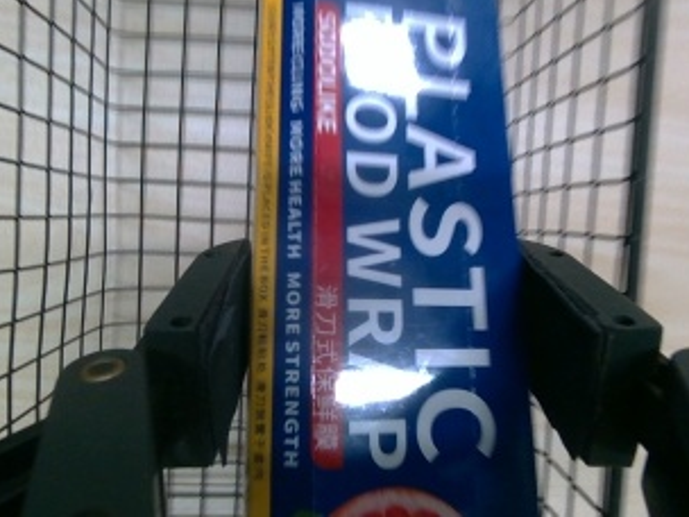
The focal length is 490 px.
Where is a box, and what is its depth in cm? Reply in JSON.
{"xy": [388, 425], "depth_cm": 6.9}
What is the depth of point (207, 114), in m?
0.178
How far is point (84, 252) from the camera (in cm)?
17.7
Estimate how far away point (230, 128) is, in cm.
17.9
